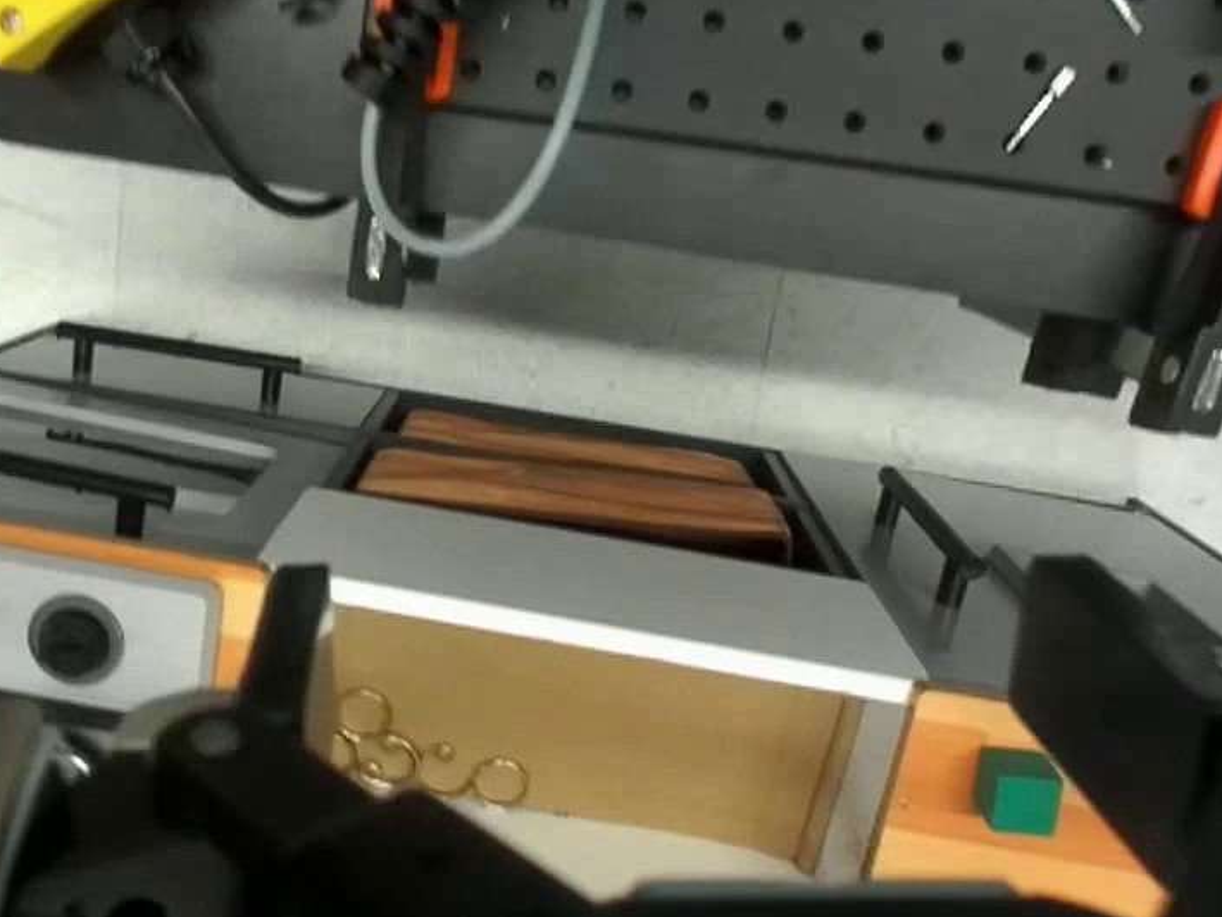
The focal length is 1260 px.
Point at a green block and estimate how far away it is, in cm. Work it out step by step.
Position in the image: (1019, 781)
Edges: (976, 788), (1060, 795)
Span in the image = √((1060 − 976)² + (795 − 788)²) = 84 px
Real span ≈ 4.0 cm
Depth = focal length × real span ÷ span in the image = 1260 × 4.0 ÷ 84 = 60.0 cm
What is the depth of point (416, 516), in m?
0.798
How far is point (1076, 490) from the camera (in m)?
1.167
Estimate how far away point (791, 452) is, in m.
1.185
